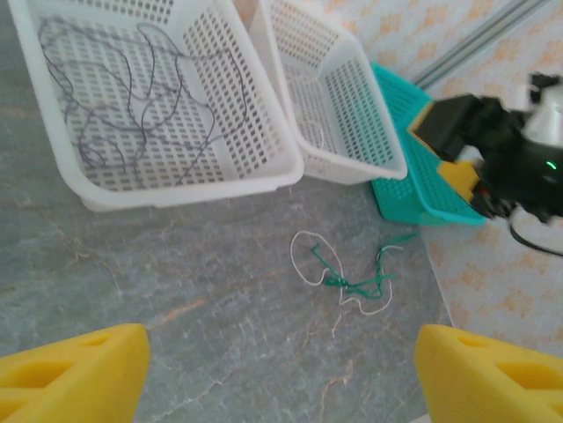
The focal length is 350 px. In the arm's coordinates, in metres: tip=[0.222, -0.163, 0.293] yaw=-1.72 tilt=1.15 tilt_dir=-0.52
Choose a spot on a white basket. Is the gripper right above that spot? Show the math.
White basket: at (182, 162)
Where the gripper would land: (71, 400)
Error right in the picture ≈ 0.048 m
Error up in the picture ≈ 0.268 m
Picture right, in the arm's axes = (cos(yaw), sin(yaw)) = (cos(-1.72), sin(-1.72)) = (-0.149, -0.989)
Picture up, in the arm's axes = (-sin(yaw), cos(yaw)) = (0.989, -0.149)
Move = error right × picture right + error up × picture up = 0.048 × (-0.149, -0.989) + 0.268 × (0.989, -0.149) = (0.258, -0.087) m
New position = tip + move = (0.222, -0.163) + (0.258, -0.087) = (0.480, -0.250) m
Length of the move = √(0.258² + (-0.087)²) = 0.272 m
Lined up (within 0.02 m)? 0.272 ≥ 0.02, so no
